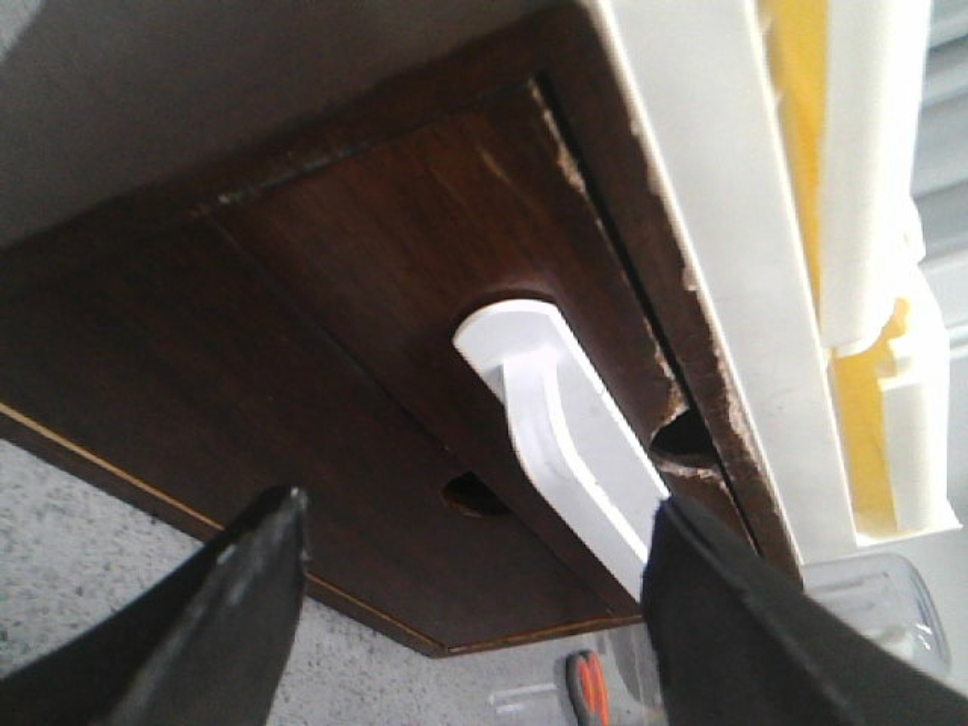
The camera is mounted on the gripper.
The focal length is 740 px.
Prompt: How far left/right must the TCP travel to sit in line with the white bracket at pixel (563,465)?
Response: right: 2.1 cm

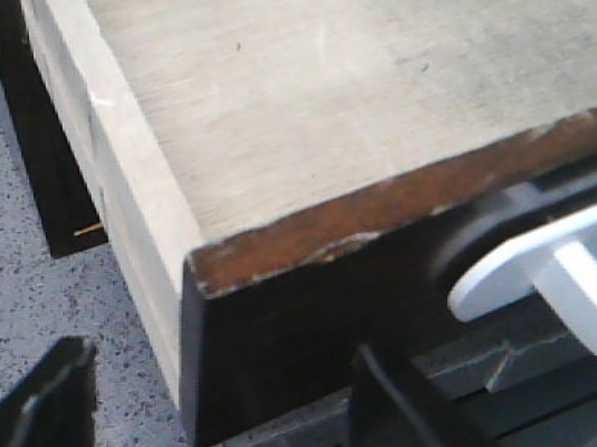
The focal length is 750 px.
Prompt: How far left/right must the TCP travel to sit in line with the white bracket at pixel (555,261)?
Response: right: 6.9 cm

